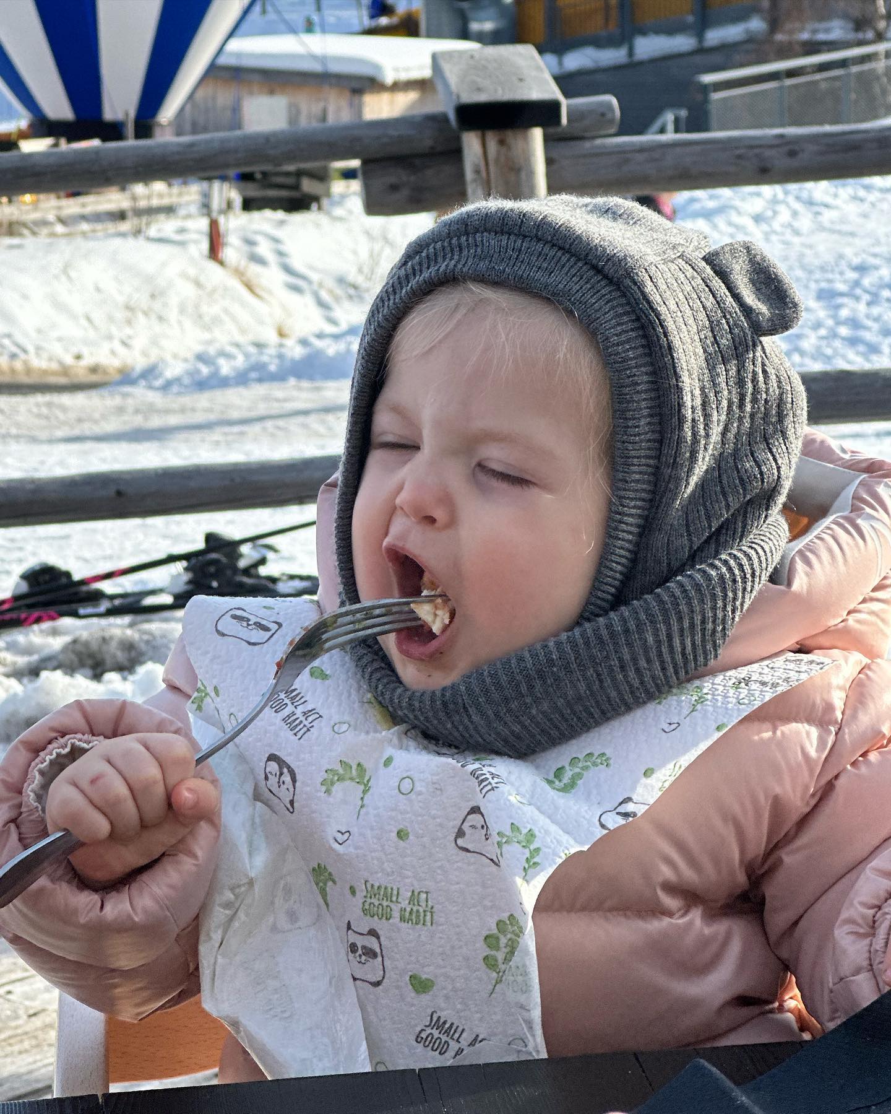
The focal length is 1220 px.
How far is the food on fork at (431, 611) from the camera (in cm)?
121.9
